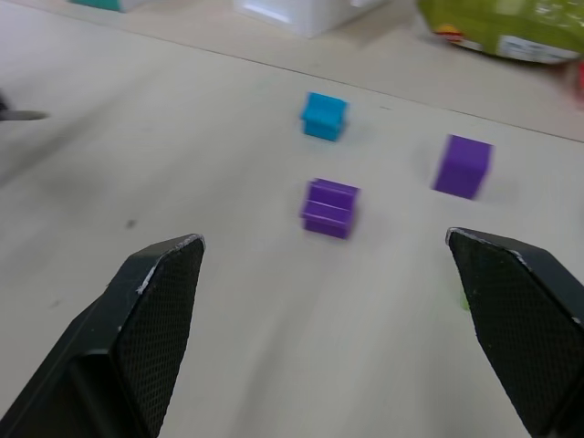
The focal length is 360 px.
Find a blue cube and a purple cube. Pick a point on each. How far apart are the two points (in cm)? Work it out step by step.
Blue cube: pixel (323, 116), depth ≈ 27.7 cm
Purple cube: pixel (467, 157), depth ≈ 22.6 cm
Difference across the image ≈ 9.6 cm
Depth difference = 27.7 − 22.6 = 5.1 cm
Total distance = √(difference across the image² + depth difference²) = √(9.6² + 5.1²) = 10.9 cm
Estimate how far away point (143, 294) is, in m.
0.064
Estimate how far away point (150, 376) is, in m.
0.065
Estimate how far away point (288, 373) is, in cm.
16.6
